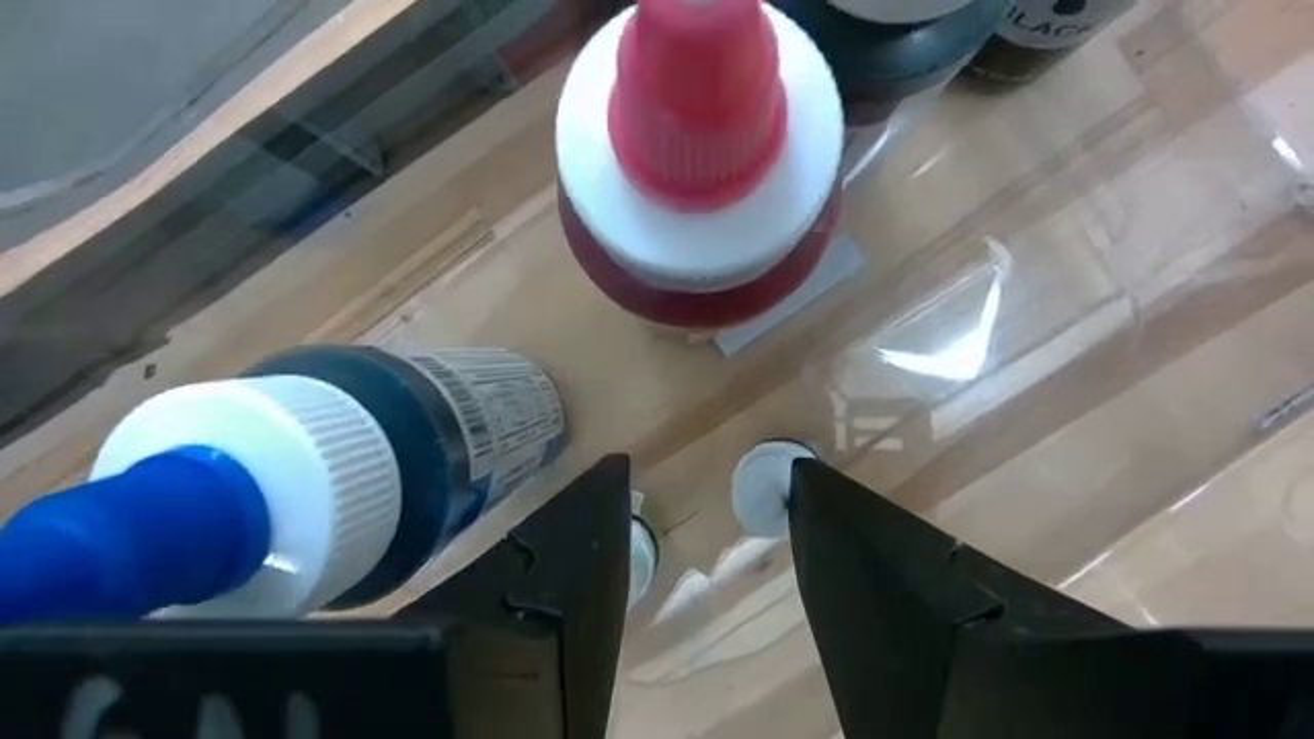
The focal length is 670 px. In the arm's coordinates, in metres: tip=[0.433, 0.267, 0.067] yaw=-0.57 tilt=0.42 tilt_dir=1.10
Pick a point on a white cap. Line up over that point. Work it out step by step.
White cap: at (764, 471)
Where the gripper would land: (715, 471)
Offset right in the image ≈ 0.011 m
Offset up in the image ≈ 0.000 m
Image right, in the arm's axes = (cos(yaw), sin(yaw)) = (cos(-0.57), sin(-0.57)) = (0.842, -0.540)
Image up, in the arm's axes = (-sin(yaw), cos(yaw)) = (0.540, 0.842)
Move = offset right × image right + offset up × image up = 0.011 × (0.842, -0.540) + 0.000 × (0.540, 0.842) = (0.009, -0.006) m
Target = tip + move = (0.433, 0.267) + (0.009, -0.006) = (0.442, 0.261) m
Length of the move = √(0.009² + (-0.006)²) = 0.011 m
Lined up before moving (within 0.02 m)? 0.011 < 0.02, so yes
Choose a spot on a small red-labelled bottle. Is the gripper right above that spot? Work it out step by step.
Small red-labelled bottle: at (701, 113)
Where the gripper would land: (715, 471)
Offset right in the image ≈ -0.004 m
Offset up in the image ≈ 0.034 m
Image right, in the arm's axes = (cos(yaw), sin(yaw)) = (cos(-0.57), sin(-0.57)) = (0.842, -0.540)
Image up, in the arm's axes = (-sin(yaw), cos(yaw)) = (0.540, 0.842)
Move = offset right × image right + offset up × image up = -0.004 × (0.842, -0.540) + 0.034 × (0.540, 0.842) = (0.015, 0.031) m
Target = tip + move = (0.433, 0.267) + (0.015, 0.031) = (0.448, 0.298) m
Length of the move = √(0.015² + 0.031²) = 0.034 m
Lined up (within 0.02 m)? 0.034 ≥ 0.02, so no
